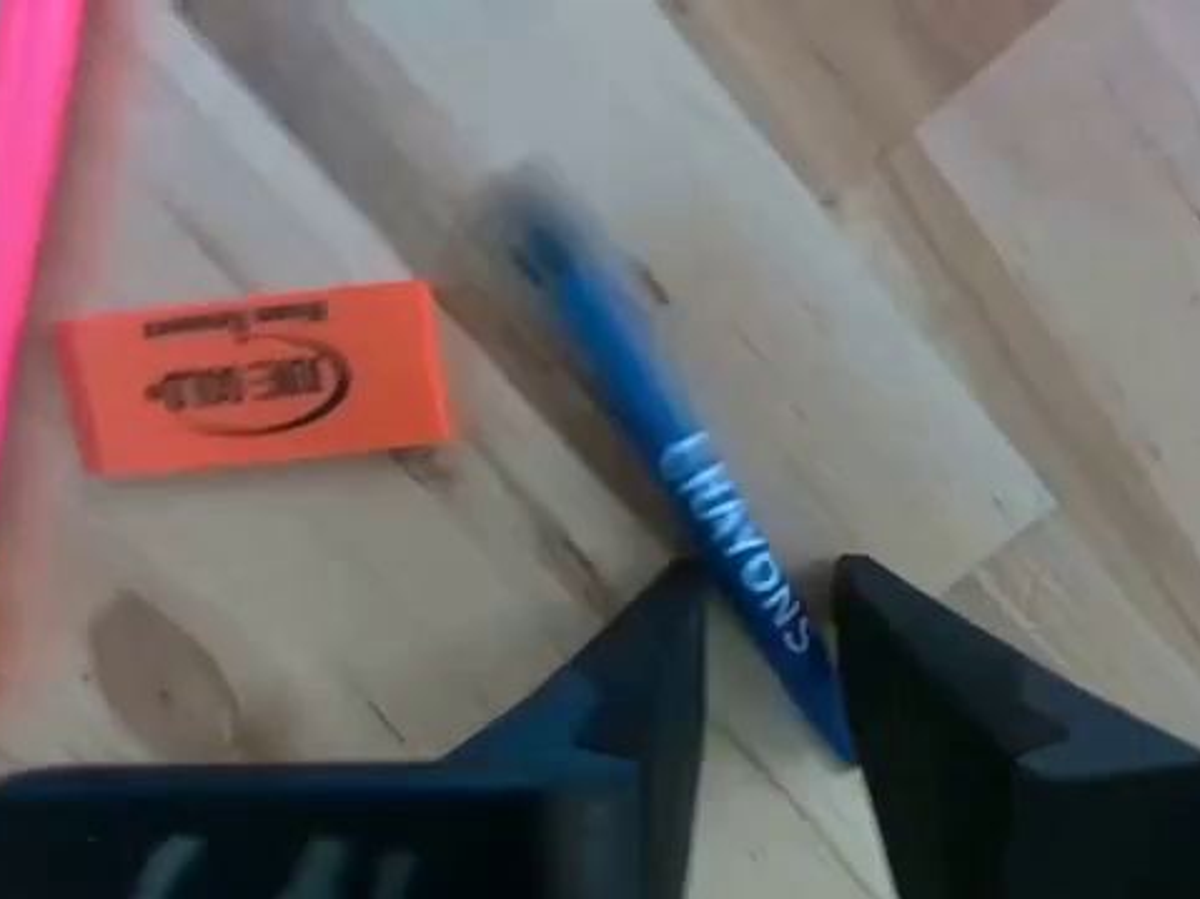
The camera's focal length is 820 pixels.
The orange eraser near (274, 376) length? In millimeters, please. A rough figure will do. -> 42
I'm curious how wide the orange eraser near (274, 376) is. In millimeters, please. A rough figure will do. -> 19
How far does the orange eraser near (274, 376) lie from the point of view of this shot? In millimeters, please. A rough figure will do. -> 94
